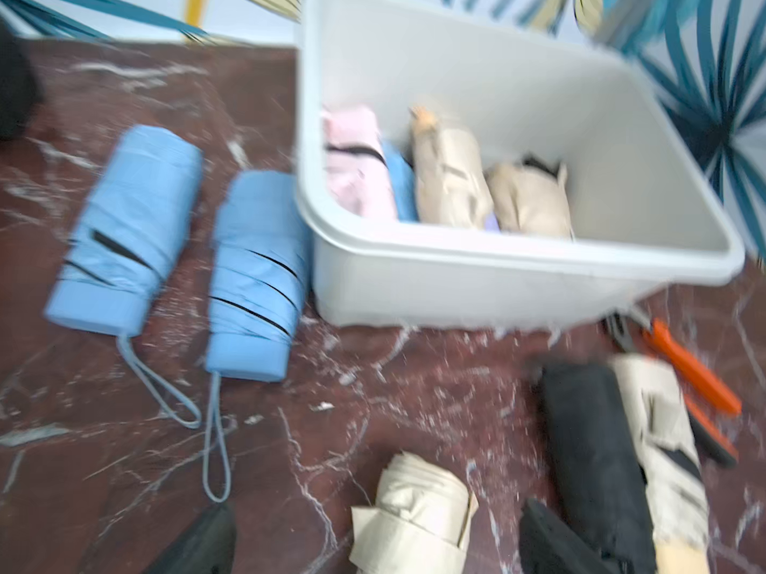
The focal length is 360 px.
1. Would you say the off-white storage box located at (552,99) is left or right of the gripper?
right
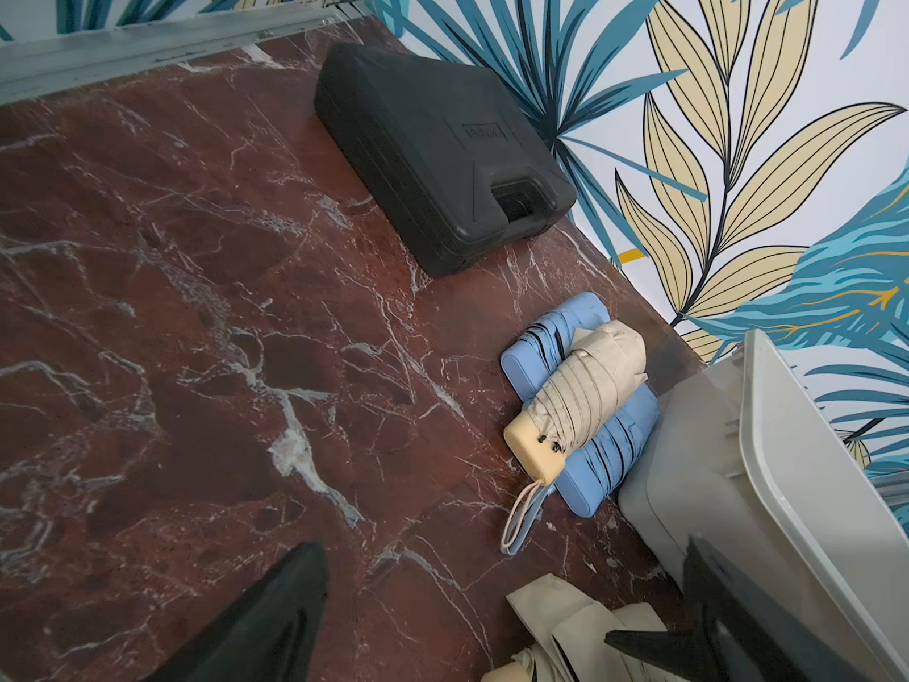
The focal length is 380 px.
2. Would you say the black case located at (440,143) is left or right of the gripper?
left
